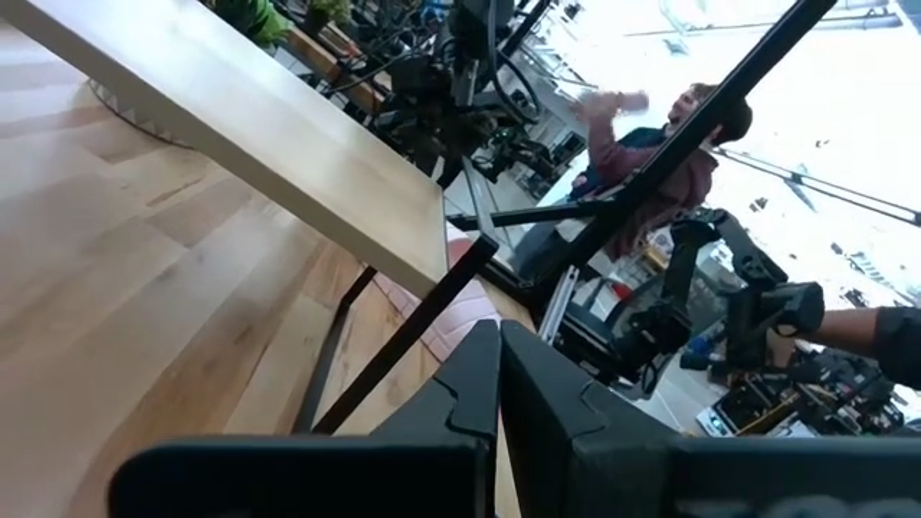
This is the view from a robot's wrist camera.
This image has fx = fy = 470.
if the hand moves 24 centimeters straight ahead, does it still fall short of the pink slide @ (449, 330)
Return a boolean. True
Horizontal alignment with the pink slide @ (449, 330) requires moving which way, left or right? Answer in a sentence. With respect to the fingers, the pink slide @ (449, 330) is located on the left.
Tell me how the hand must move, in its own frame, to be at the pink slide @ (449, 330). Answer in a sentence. The gripper should go 2.8 centimeters to the left, 20.3 centimeters down and 38.8 centimeters forward.
